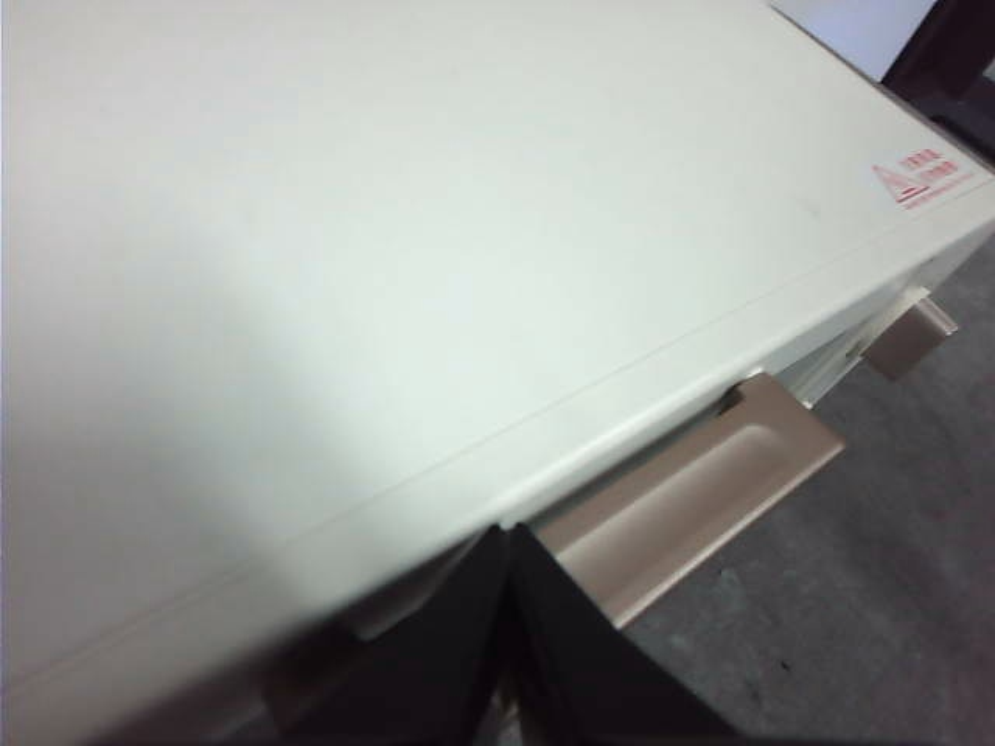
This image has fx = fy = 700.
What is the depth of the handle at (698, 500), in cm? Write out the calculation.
Real span: about 2.3 cm
Endpoints: (660, 452), (729, 538)
Span in pixels = sqrt((729 - 660)^2 + (538 - 452)^2) = 110 px
Depth = focal length * real span / span in pixels = 700 * 2.3 / 110 = 14.6 cm
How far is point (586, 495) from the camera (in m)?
0.152
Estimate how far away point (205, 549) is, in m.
0.107
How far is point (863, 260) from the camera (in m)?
0.194
